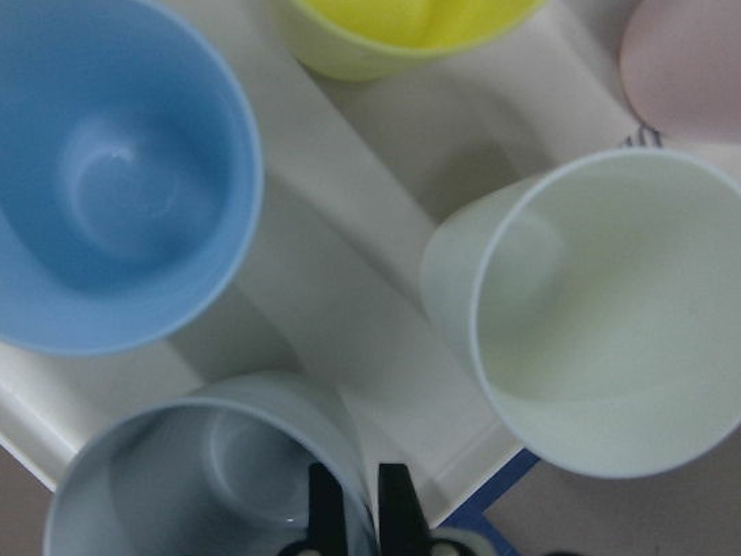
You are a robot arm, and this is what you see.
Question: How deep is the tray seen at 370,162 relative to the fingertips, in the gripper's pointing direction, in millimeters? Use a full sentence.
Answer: The fingertips would come level with the tray seen at 370,162 after a forward move of 65 millimeters.

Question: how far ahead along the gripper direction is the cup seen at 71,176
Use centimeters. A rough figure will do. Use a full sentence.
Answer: The forward offset of the cup seen at 71,176 from the gripper's fingertips along the gripper's axis is 5 centimeters.

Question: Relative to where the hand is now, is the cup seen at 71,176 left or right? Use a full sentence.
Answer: Measured against the claw, the cup seen at 71,176 lies left.

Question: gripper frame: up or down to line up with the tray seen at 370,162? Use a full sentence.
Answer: To aim directly at the tray seen at 370,162, the end effector must shift, in its own frame, up.

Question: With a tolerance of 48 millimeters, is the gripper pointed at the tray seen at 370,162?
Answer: No.

